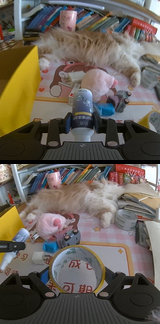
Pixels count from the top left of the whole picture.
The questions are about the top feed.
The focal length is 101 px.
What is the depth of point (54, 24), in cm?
48.5
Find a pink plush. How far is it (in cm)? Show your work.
Position in the image: (96, 83)
Opposite edges: (87, 71), (106, 93)
Size in pixels = √((106 - 87)² + (93 - 71)²) = 29 px
True size ≈ 7.0 cm
Depth = focal length · true size / size in pixels = 101 · 7.0 / 29 = 24.4 cm
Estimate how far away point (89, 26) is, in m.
0.509
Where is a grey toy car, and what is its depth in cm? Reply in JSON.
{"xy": [120, 100], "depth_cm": 23.9}
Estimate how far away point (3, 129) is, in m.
0.097
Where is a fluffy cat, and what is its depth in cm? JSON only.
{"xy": [89, 50], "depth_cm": 35.0}
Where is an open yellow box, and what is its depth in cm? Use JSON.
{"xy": [8, 83], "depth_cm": 11.7}
